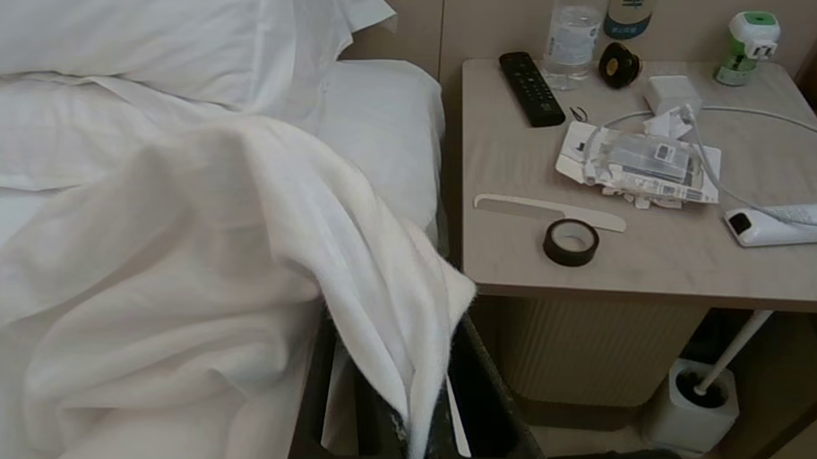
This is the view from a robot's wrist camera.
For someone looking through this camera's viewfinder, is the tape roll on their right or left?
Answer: right
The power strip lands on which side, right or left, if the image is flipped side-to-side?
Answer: left
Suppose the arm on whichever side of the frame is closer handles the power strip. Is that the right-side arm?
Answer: yes
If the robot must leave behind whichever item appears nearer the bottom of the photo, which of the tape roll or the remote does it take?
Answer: the remote
